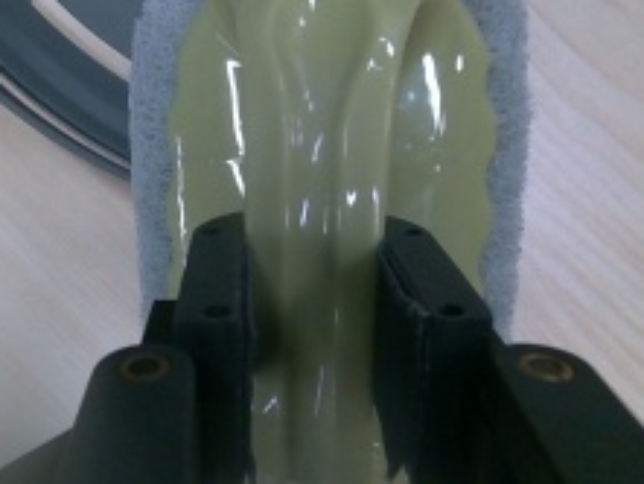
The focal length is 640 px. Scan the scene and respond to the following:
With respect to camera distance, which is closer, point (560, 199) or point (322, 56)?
point (322, 56)

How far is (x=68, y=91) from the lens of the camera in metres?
0.238

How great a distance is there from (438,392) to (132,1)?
0.208 metres

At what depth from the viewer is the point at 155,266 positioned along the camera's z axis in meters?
0.135

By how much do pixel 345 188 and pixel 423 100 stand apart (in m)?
0.034

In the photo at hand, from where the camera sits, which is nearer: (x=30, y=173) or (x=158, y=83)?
(x=158, y=83)

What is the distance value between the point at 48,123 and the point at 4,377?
11.2 centimetres

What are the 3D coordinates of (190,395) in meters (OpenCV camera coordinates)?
(-0.014, 0.016, 0.067)

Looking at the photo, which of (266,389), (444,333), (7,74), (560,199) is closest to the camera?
(444,333)

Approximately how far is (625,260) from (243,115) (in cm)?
21.2

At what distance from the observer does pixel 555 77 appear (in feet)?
0.823

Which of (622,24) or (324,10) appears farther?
(622,24)

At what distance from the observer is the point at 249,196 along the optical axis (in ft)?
0.329

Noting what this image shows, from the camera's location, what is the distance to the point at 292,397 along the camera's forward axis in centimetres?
10.1

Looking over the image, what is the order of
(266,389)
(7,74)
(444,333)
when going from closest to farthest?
(444,333)
(266,389)
(7,74)

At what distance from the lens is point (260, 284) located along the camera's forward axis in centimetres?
9.8

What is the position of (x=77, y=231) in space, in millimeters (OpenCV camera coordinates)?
(-100, -4, 250)

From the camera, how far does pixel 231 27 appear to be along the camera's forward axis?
0.338ft

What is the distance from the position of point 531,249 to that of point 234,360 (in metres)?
0.208

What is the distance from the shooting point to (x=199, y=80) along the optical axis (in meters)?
0.110

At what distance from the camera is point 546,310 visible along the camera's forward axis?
26.7cm

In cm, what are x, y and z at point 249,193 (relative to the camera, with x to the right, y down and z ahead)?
(-1.2, -0.8, 10.0)
